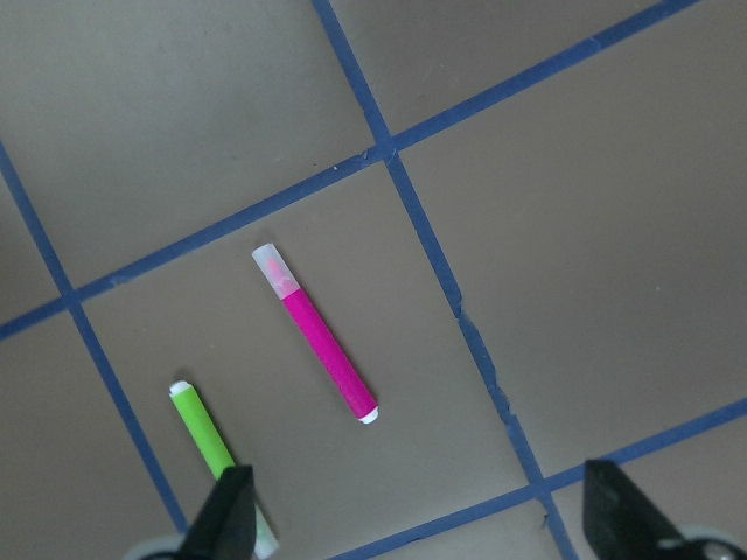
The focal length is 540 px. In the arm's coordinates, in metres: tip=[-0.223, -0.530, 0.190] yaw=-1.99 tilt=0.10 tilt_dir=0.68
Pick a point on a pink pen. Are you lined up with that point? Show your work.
Pink pen: pixel (294, 298)
Spot straight below the gripper: (423, 350)
Offset right in the image: about -0.080 m
Offset up in the image: about 0.037 m
Image right, in the arm's axes = (cos(yaw), sin(yaw)) = (cos(-1.99), sin(-1.99)) = (-0.407, -0.913)
Image up, in the arm's axes = (-sin(yaw), cos(yaw)) = (0.913, -0.407)
Move = offset right * image right + offset up * image up = -0.080 * (-0.407, -0.913) + 0.037 * (0.913, -0.407) = (0.066, 0.058) m
Goal = tip + move = (-0.223, -0.530) + (0.066, 0.058) = (-0.157, -0.472) m
Length of the move = sqrt(0.066^2 + 0.058^2) = 0.088 m
Lined up (within 0.02 m)? 0.088 >= 0.02, so no
